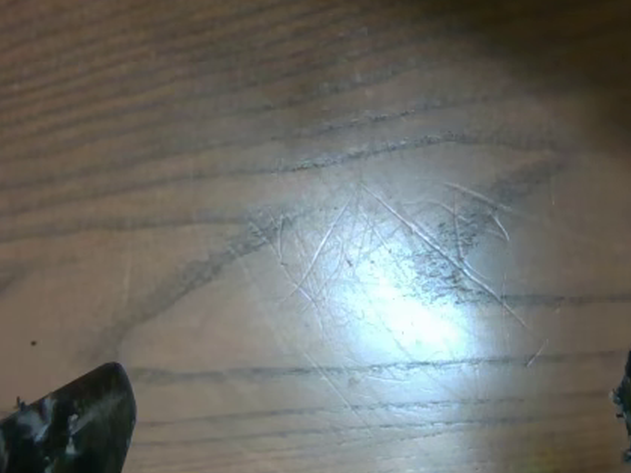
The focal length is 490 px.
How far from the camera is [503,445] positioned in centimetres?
17.7

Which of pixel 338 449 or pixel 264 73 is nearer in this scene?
pixel 264 73

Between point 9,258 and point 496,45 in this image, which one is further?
point 9,258

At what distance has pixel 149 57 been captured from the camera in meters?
0.147

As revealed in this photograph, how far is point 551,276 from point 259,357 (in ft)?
0.350

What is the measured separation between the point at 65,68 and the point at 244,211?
6.8 cm

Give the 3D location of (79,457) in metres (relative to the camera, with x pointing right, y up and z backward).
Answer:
(-0.039, -0.037, -0.086)

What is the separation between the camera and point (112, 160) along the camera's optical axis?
164 millimetres

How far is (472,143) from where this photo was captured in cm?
13.5

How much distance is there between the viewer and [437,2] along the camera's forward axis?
0.123 metres

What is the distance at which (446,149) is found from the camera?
138 millimetres

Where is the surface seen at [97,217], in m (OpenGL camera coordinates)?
(-0.074, 0.006, -0.174)

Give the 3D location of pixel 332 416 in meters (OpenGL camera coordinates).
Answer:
(0.007, -0.069, -0.189)

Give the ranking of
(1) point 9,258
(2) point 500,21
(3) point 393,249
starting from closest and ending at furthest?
(2) point 500,21, (3) point 393,249, (1) point 9,258

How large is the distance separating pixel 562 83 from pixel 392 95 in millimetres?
46

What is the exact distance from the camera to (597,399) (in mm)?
161

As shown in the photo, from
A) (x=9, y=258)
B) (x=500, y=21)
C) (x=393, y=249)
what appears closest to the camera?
(x=500, y=21)

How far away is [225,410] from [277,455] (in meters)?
0.030

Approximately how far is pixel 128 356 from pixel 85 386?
0.118 metres

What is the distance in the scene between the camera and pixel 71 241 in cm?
18.1

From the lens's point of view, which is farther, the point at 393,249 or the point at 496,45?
the point at 393,249

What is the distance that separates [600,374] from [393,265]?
0.262ft

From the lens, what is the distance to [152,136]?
15.7 cm
